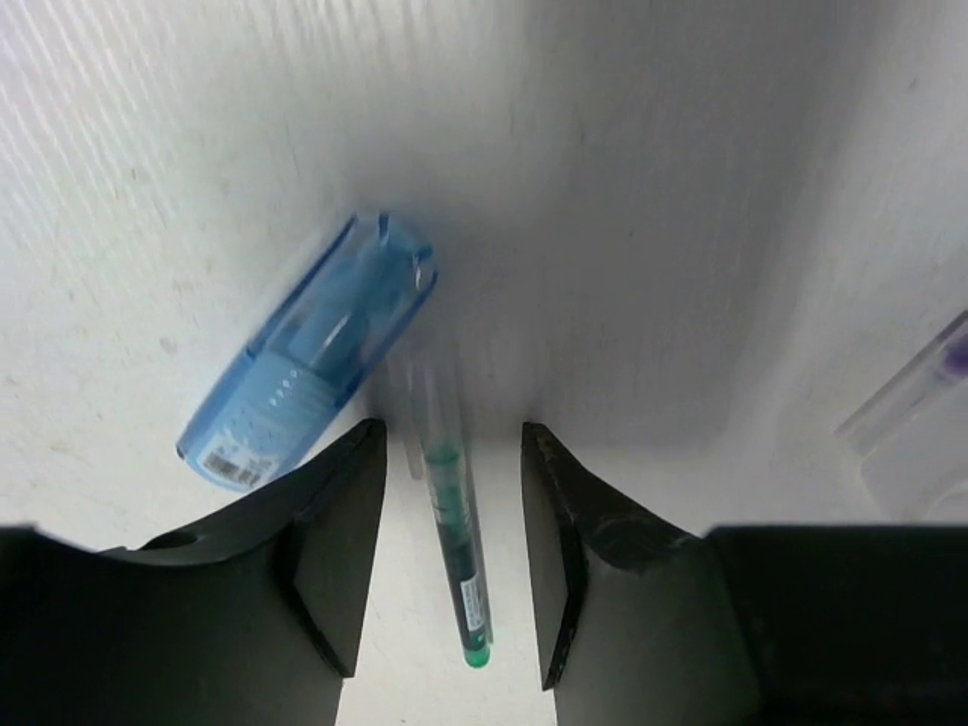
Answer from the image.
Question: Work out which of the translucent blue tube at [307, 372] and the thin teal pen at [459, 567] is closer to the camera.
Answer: the translucent blue tube

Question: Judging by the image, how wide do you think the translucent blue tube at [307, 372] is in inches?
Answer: 0.9 in

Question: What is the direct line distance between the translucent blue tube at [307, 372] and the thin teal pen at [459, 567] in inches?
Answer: 3.3 in

